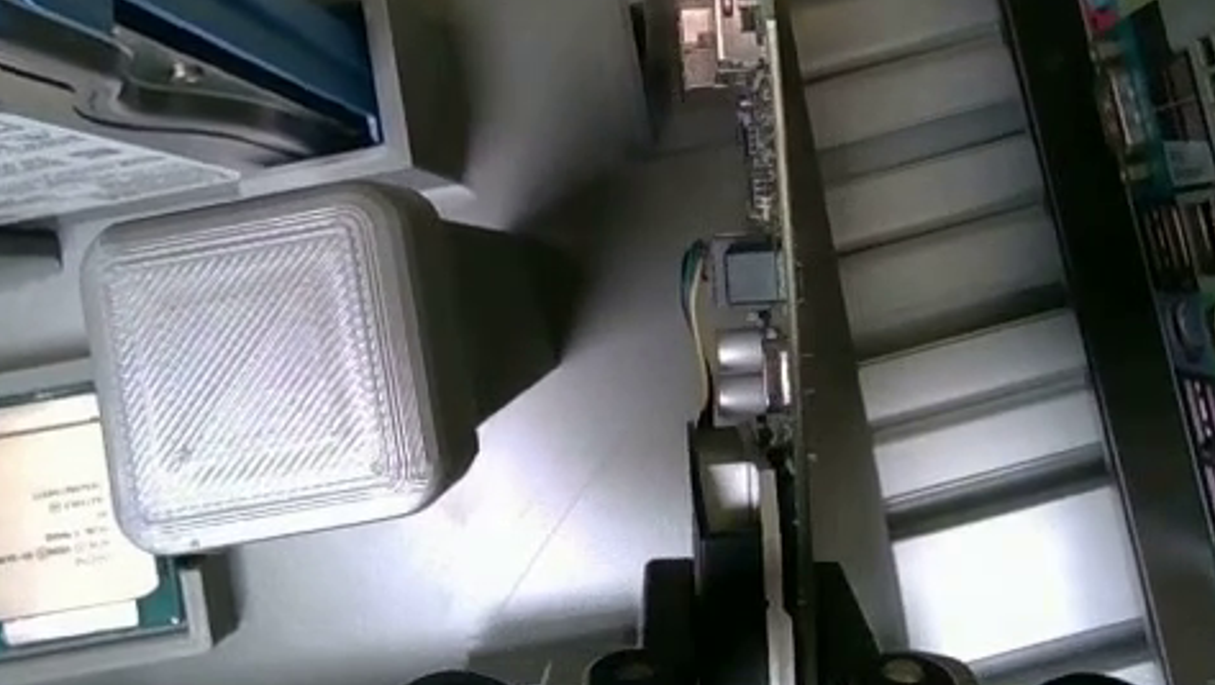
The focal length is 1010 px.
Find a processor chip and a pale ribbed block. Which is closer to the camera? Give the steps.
Processor chip: pixel (44, 527), depth ~ 20.7 cm
Pale ribbed block: pixel (265, 360), depth ~ 8.0 cm
Compare the depths: 8.0 < 20.7
Closer: pale ribbed block
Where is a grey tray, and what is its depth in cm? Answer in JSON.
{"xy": [544, 437], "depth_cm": 22.0}
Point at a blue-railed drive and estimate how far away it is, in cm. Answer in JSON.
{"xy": [6, 75], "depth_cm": 11.3}
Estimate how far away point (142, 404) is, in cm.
8.1
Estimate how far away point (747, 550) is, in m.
0.125
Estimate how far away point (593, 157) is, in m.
0.224
